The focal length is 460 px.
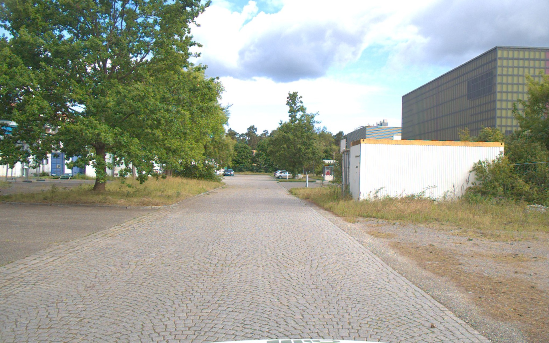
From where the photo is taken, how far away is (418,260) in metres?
8.40

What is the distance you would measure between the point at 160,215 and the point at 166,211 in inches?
67.9

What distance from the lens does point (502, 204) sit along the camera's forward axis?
17697 millimetres

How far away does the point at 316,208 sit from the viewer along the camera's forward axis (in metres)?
19.4

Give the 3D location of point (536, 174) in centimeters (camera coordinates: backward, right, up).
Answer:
(-1879, 1049, -21)

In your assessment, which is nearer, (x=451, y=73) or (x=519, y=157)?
(x=519, y=157)

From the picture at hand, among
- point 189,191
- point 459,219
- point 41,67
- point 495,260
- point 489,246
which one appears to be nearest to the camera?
point 495,260

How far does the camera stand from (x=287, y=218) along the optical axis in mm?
15078

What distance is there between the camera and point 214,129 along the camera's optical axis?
38.7 meters

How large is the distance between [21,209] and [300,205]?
11.1 metres

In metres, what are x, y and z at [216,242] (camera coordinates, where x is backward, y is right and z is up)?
(-9.94, -1.35, -1.51)

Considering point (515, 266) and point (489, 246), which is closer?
point (515, 266)

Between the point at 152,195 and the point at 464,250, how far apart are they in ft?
50.1

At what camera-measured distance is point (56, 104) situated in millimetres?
20088

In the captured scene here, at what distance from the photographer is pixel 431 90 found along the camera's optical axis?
1853 inches

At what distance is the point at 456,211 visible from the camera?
16251 millimetres

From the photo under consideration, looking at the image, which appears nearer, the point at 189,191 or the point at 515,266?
the point at 515,266

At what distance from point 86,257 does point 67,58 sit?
37.5ft

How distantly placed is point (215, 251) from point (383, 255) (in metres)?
3.18

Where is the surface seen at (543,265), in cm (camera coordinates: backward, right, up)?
(-787, 451, -157)

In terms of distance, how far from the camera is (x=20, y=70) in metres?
16.5

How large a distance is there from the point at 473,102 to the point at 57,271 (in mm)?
36841

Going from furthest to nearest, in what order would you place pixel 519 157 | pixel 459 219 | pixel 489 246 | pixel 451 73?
pixel 451 73
pixel 519 157
pixel 459 219
pixel 489 246
